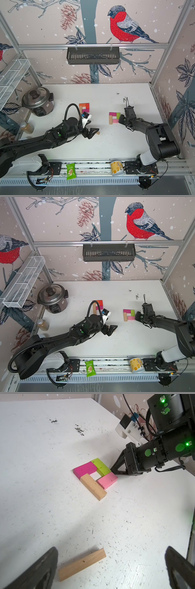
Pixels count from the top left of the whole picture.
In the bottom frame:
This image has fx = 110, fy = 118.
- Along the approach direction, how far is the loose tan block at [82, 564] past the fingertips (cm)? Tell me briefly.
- Around 4.2 centimeters to go.
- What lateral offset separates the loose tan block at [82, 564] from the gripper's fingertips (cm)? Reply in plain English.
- For the loose tan block at [82, 564]: 4.5 centimeters to the left.
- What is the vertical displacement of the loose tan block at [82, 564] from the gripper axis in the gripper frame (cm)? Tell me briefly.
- About 9.0 centimeters down.
